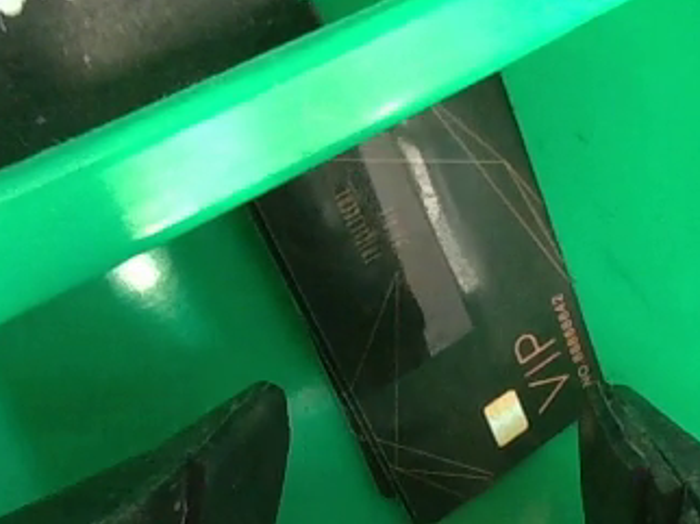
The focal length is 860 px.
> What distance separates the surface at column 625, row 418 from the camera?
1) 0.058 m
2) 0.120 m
2
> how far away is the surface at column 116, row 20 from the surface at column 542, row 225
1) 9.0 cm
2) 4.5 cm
1
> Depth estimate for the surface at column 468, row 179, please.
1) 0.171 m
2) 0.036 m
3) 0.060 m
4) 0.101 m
1
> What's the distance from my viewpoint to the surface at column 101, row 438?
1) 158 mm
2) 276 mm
1
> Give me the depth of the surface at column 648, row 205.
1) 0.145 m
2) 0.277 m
1
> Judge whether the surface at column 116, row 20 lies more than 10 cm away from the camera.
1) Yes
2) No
1
